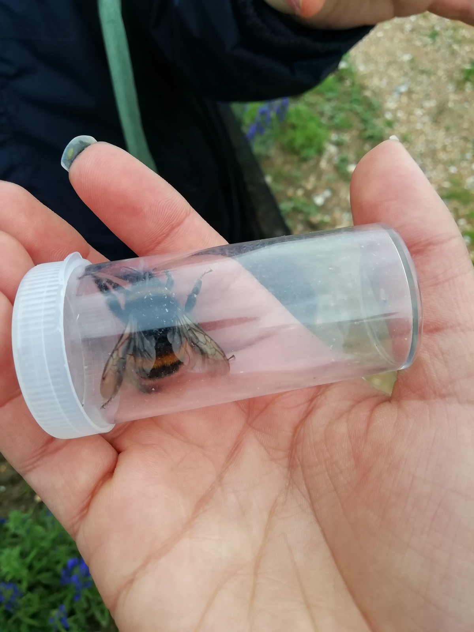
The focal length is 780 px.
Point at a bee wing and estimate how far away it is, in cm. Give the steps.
Pixel: (128, 360)
Endpoints: (103, 397), (144, 334)
Apparent size = sqrt((144 - 103)^2 + (397 - 334)^2) = 75 px
True size ≈ 1.4 cm
Depth = focal length * true size / apparent size = 780 * 1.4 / 75 = 14.6 cm
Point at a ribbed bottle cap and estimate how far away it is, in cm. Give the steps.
Pixel: (48, 352)
Endpoints: (36, 266), (59, 438)
Apparent size = sqrt((59 - 36)^2 + (438 - 266)^2) = 174 px
True size ≈ 3.0 cm
Depth = focal length * true size / apparent size = 780 * 3.0 / 174 = 13.4 cm
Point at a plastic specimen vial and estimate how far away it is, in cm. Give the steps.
Pixel: (211, 325)
Endpoints: (15, 357), (416, 290)
Apparent size = sqrt((416 - 15)^2 + (357 - 290)^2) = 407 px
True size ≈ 7.8 cm
Depth = focal length * true size / apparent size = 780 * 7.8 / 407 = 14.9 cm
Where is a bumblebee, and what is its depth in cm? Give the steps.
Pixel: (152, 331)
Endpoints: (107, 264), (179, 369)
Apparent size = sqrt((179 - 107)^2 + (369 - 264)^2) = 127 px
True size ≈ 2.4 cm
Depth = focal length * true size / apparent size = 780 * 2.4 / 127 = 14.7 cm
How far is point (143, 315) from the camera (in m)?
0.148
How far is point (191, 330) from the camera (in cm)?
14.7
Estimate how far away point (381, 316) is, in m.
0.146
